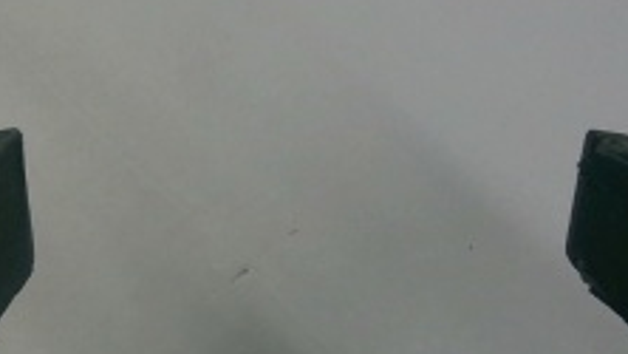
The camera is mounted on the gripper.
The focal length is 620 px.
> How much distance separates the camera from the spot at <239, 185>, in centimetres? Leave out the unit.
17.8
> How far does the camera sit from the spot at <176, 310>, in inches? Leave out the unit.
6.4
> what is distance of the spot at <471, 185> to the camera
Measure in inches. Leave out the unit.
7.4
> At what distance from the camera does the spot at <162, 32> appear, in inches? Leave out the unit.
7.7
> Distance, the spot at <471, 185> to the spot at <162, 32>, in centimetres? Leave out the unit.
10.7
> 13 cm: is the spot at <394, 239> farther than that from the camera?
Yes
